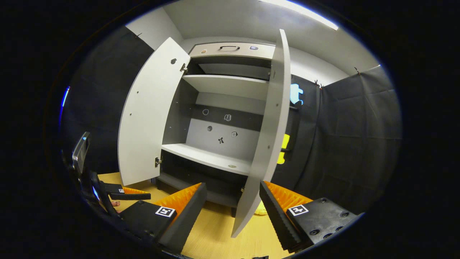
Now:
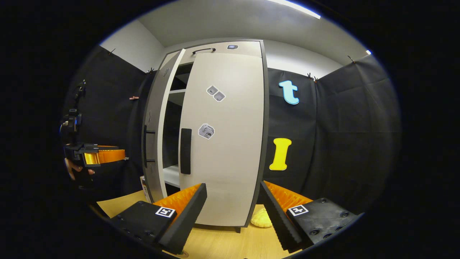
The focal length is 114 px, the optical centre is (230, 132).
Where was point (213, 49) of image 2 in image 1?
[238, 48]
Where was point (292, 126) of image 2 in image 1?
[294, 125]
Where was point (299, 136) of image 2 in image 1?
[300, 135]
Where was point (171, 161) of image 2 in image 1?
[181, 140]
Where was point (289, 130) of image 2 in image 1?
[291, 129]
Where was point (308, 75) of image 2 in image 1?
[315, 81]
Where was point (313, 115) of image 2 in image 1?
[315, 118]
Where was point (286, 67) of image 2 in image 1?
[296, 72]
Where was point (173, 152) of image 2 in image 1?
[182, 130]
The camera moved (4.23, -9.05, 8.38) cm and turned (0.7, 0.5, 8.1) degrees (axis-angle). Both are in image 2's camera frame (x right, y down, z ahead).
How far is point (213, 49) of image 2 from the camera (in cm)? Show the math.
In image 1: (238, 48)
Lens distortion: too large to triangulate
Estimated depth: about 38.6 cm
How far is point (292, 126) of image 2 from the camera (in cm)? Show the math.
In image 1: (294, 125)
Lens distortion: too large to triangulate
Estimated depth: about 86.6 cm
